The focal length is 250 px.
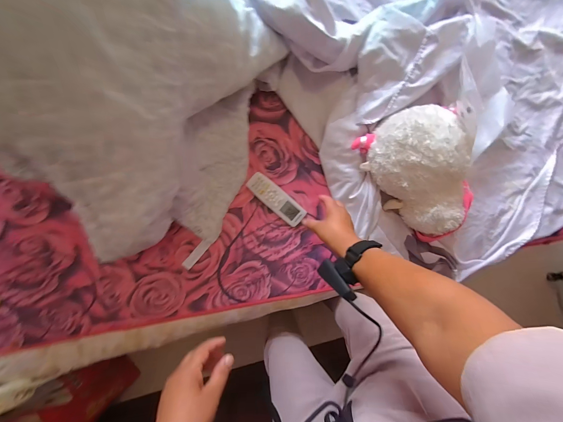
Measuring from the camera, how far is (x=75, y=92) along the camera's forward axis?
30.2cm

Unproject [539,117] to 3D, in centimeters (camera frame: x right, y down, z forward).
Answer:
(65.6, -23.8, 63.4)

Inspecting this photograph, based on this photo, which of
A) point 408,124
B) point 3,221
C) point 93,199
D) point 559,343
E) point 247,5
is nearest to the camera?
point 559,343

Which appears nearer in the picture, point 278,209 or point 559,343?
point 559,343

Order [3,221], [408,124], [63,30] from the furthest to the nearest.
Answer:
[3,221]
[408,124]
[63,30]

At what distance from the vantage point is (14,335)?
1.965 ft

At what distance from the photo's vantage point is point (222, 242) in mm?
625

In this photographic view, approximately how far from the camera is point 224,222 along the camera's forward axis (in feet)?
2.027

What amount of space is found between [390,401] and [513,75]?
792 millimetres

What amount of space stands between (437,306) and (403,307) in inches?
1.54

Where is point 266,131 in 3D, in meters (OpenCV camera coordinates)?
(-0.037, -0.196, 0.613)

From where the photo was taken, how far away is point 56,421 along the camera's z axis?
692mm

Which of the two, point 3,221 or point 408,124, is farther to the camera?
point 3,221

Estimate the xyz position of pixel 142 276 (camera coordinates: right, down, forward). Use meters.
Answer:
(-0.346, 0.162, 0.620)

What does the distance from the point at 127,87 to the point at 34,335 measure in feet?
2.171

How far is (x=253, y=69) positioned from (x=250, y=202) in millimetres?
291

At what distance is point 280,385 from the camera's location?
57.4 cm

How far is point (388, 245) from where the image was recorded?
0.638 meters

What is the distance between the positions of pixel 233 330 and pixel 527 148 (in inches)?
45.73

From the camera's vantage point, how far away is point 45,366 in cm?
60.5

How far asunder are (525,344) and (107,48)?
478 millimetres

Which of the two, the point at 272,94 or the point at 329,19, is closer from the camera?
the point at 329,19

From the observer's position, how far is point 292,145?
0.611 meters
